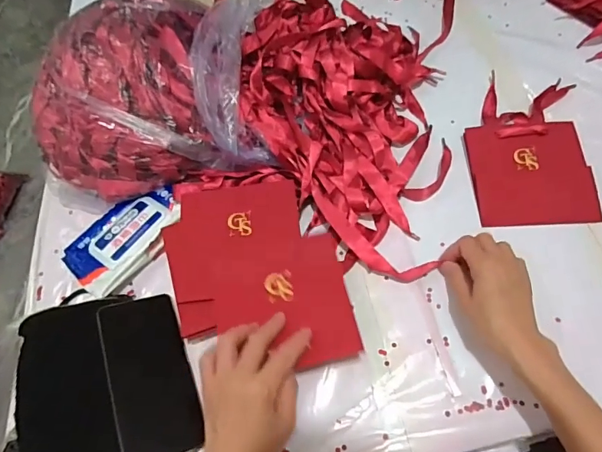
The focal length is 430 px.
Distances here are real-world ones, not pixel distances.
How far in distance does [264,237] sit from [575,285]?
0.35 m

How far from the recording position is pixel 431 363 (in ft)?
1.46

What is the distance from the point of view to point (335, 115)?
0.57 metres

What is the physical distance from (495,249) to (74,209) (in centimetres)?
52.3

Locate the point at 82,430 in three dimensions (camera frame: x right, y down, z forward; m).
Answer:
(-0.211, 0.197, 0.428)

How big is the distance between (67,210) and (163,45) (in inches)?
9.78

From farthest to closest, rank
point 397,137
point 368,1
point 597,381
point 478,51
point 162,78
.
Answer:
point 368,1 > point 478,51 > point 397,137 > point 162,78 > point 597,381

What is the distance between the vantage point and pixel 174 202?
54.7 cm

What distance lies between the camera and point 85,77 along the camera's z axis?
19.98 inches

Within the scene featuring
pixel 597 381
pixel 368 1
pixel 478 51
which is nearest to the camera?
pixel 597 381

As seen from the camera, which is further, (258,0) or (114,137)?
(258,0)

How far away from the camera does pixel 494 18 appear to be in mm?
675

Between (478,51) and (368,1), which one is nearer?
(478,51)

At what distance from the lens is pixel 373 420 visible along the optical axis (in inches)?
16.81

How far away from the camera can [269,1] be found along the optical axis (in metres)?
0.62

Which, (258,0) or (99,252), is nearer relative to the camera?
(99,252)

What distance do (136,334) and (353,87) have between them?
409mm

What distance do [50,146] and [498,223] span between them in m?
0.55

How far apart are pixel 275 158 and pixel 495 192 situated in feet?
0.91

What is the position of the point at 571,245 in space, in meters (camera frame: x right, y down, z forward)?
(0.317, 0.022, 0.490)

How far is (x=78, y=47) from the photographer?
0.51 metres

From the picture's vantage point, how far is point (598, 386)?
1.377 ft

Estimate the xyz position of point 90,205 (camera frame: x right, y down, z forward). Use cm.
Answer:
(-27.7, -2.8, 57.5)
